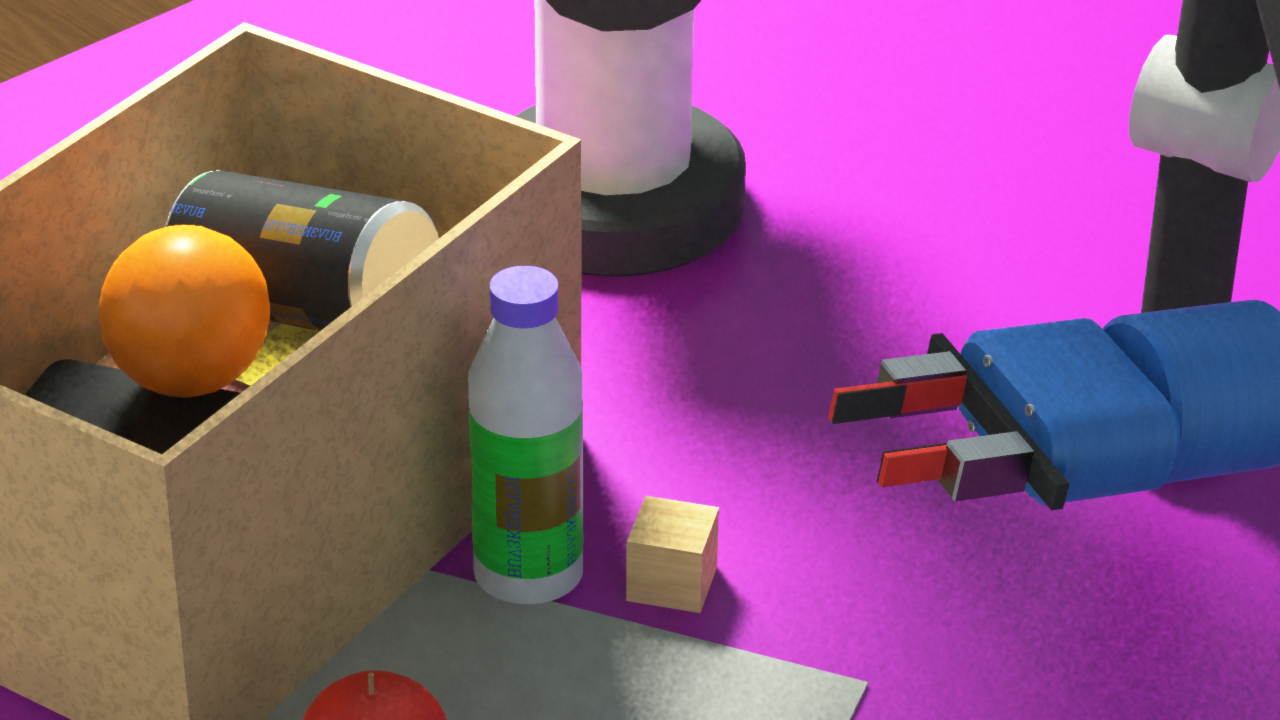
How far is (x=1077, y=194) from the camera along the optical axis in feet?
5.70

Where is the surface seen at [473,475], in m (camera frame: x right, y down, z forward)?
(-0.076, 0.053, 1.418)

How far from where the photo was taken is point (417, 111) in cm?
149.3

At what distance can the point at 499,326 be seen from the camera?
4.501 feet

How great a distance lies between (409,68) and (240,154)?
297 mm

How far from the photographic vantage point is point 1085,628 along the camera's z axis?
1.43 meters

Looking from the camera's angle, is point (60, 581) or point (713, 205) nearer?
point (60, 581)

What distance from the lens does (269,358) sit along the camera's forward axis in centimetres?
153.7

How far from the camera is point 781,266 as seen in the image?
5.496ft

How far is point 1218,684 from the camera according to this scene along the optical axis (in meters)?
1.40

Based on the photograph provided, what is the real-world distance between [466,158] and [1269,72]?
378mm

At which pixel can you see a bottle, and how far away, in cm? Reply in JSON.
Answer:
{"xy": [526, 445], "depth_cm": 138.7}

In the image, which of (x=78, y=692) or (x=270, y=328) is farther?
(x=270, y=328)

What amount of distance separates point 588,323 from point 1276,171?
416mm

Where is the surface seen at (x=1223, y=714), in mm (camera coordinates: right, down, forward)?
(259, 158, 1386)

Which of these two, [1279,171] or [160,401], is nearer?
[160,401]

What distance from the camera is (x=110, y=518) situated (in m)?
1.28

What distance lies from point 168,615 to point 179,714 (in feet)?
0.18
